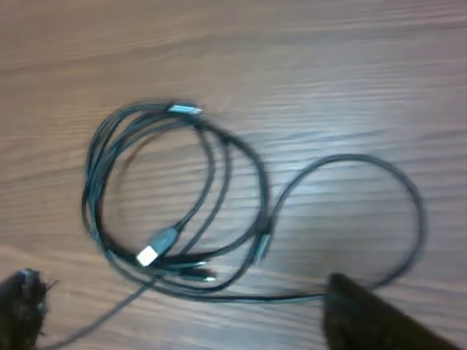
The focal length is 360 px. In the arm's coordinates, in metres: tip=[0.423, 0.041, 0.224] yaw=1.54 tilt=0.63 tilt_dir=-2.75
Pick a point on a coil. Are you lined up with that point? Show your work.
Coil: at (161, 245)
Going straight down, the gripper lands at: (266, 233)
Gap right in the picture: about -0.096 m
Gap up in the picture: about -0.014 m
Picture right, in the arm's axes = (cos(yaw), sin(yaw)) = (cos(1.54), sin(1.54)) = (0.031, 1.000)
Picture up, in the arm's axes = (-sin(yaw), cos(yaw)) = (-1.000, 0.031)
Move = gap right * picture right + gap up * picture up = -0.096 * (0.031, 1.000) + (-0.014) * (-1.000, 0.031) = (0.011, -0.096) m
Target = tip + move = (0.423, 0.041) + (0.011, -0.096) = (0.434, -0.055) m
Length of the move = sqrt(0.011^2 + (-0.096)^2) = 0.097 m
Lined up (within 0.02 m)? 0.097 >= 0.02, so no
